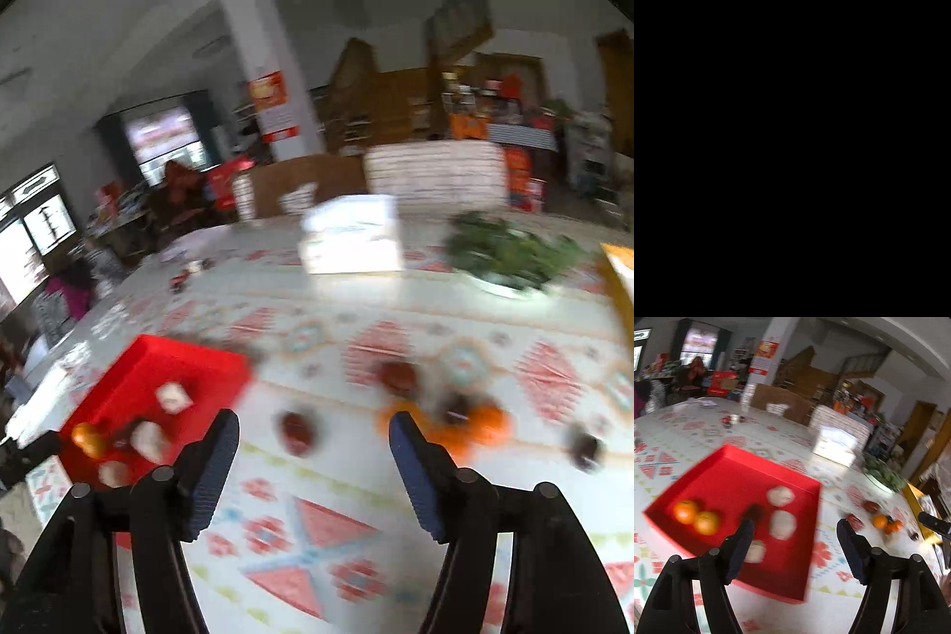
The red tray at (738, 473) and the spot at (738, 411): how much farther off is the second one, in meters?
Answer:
0.348
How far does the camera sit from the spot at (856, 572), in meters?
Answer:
0.066
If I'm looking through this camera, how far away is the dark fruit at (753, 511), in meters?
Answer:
0.207
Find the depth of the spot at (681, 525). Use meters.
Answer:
0.164
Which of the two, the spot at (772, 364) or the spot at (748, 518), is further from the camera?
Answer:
spot at (772, 364)
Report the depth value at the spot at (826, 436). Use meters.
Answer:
0.490
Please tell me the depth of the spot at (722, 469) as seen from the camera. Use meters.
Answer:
0.289
